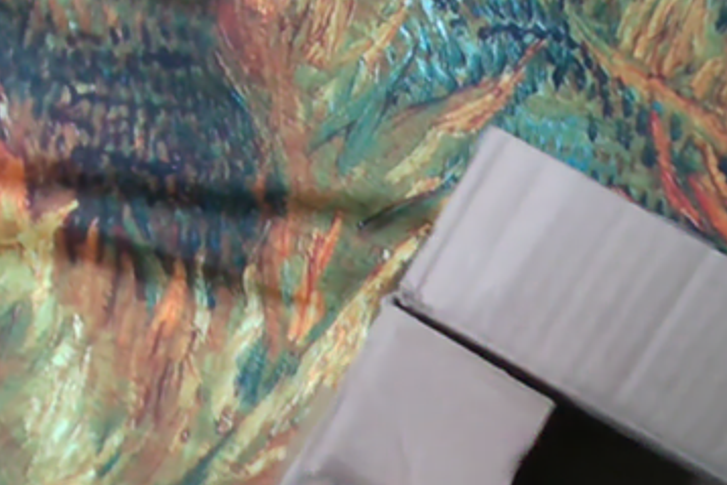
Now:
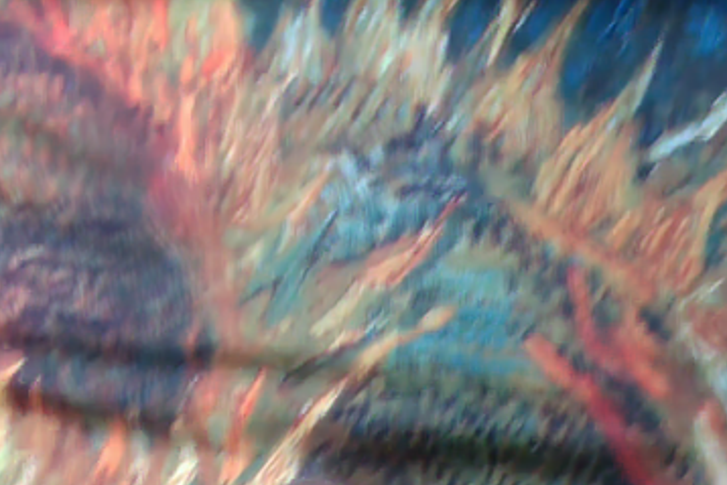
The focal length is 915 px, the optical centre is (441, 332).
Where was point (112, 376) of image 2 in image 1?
[175, 220]
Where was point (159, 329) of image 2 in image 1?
[227, 172]
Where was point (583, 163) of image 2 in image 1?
[667, 7]
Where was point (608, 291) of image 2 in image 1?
[689, 139]
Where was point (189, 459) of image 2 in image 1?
[256, 314]
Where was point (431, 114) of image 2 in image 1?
out of view
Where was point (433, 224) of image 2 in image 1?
[514, 67]
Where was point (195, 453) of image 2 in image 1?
[262, 307]
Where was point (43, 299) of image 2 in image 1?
[97, 138]
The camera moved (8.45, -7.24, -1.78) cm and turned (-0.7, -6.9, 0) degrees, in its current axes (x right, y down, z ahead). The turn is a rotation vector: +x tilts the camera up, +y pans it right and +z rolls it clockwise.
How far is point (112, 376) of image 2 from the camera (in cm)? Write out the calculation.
Match in image 1: (175, 220)
Lens distortion: small
Without the rotation = (175, 220) rotated by (0.7, 6.9, 0) degrees = (291, 212)
Parallax in x = 291 - 112 = 179 px
Pixels from centre = 291 - 441 = -150 px
Depth = (focal length · move right - pixels from centre · move ahead) / parallax = (915 · 8.45 - (-150) · (-1.78)) / 179 = (7731.75 - 267) / 179 = 7464.75 / 179 = 41.7 cm
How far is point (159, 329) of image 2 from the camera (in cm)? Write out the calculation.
Match in image 1: (227, 172)
Lens distortion: small
Without the rotation = (227, 172) rotated by (0.7, 6.9, 0) degrees = (340, 164)
Parallax in x = 340 - 159 = 181 px
Pixels from centre = 340 - 441 = -101 px
Depth = (focal length · move right - pixels from centre · move ahead) / parallax = (915 · 8.45 - (-101) · (-1.78)) / 181 = (7731.75 - 179.78) / 181 = 7551.97 / 181 = 41.7 cm
